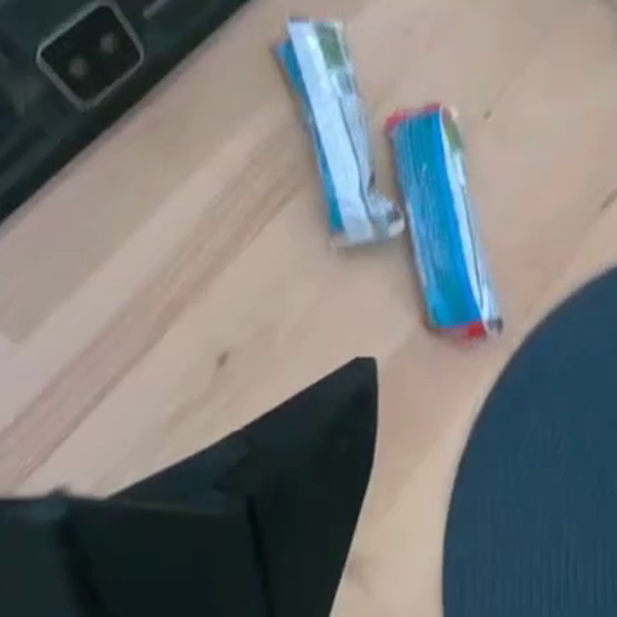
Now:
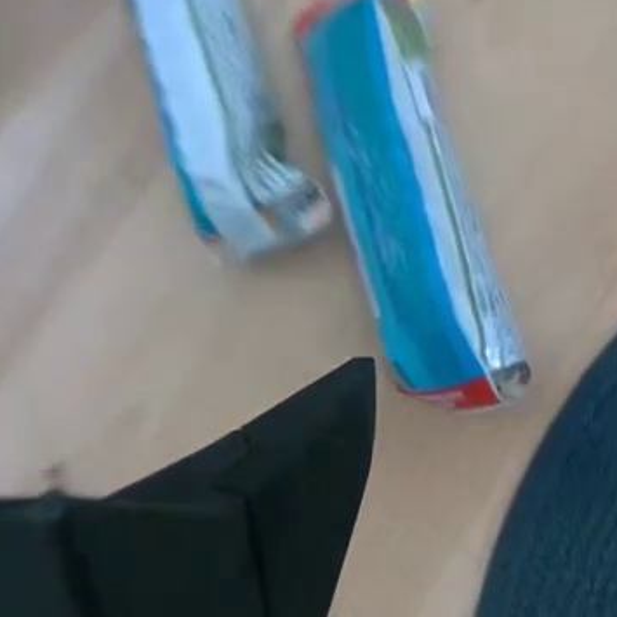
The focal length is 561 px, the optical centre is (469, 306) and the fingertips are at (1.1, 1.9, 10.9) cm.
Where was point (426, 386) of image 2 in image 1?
[447, 324]
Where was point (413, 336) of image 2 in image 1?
[444, 296]
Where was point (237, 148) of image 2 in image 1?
[363, 187]
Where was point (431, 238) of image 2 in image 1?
[460, 244]
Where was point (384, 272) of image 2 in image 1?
[432, 258]
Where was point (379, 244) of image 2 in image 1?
[430, 243]
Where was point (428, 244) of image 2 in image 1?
[458, 246]
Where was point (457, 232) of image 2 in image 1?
[473, 242]
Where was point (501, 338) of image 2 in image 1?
[490, 302]
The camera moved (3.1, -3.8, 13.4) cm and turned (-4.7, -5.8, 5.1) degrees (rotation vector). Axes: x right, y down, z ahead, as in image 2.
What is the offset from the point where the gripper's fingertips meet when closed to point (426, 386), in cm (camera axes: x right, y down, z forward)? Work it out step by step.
Match in image 1: (447, 324)
Lens distortion: small
With the camera's turn undone = (447, 324) rotated by (4.7, 5.8, -5.1) degrees = (503, 277)
Disparity in y = 277 - 386 = -109 px
Pixels from centre = 277 - 306 = -29 px
Depth = (focal length · move down - pixels from centre · move ahead) / disparity = (561 · (-3.8) - (-29) · 13.4) / (-109) = (-2131.8 - (-388.6)) / (-109) = -1743.2 / (-109) = 16.0 cm
Right of the camera = (x - centre x) · depth / focal length = (426 - 469) · 16.0 / 561 = -1.2 cm
Down from the camera = (y - centre y) · depth / focal length = (386 - 306) · 16.0 / 561 = 2.3 cm
Offset = (right, down, depth) - fingertips = (-1.2, 2.3, 16.0) - (1.1, 1.9, 10.9) = (-2.3, 0.4, 5.1) cm
Is that point where the fingertips would close? no
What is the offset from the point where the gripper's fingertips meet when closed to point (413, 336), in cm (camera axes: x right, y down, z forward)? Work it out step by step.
Match in image 1: (444, 296)
Lens distortion: small
With the camera's turn undone = (444, 296) rotated by (4.7, 5.8, -5.1) degrees = (498, 250)
Disparity in y = 250 - 336 = -86 px
Pixels from centre = 250 - 306 = -56 px
Depth = (focal length · move down - pixels from centre · move ahead) / disparity = (561 · (-3.8) - (-56) · 13.4) / (-86) = (-2131.8 - (-750.4)) / (-86) = -1381.4 / (-86) = 16.1 cm
Right of the camera = (x - centre x) · depth / focal length = (413 - 469) · 16.1 / 561 = -1.6 cm
Down from the camera = (y - centre y) · depth / focal length = (336 - 306) · 16.1 / 561 = 0.9 cm
Offset = (right, down, depth) - fingertips = (-1.6, 0.9, 16.1) - (1.1, 1.9, 10.9) = (-2.7, -1.0, 5.2) cm
Is that point where the fingertips would close? no
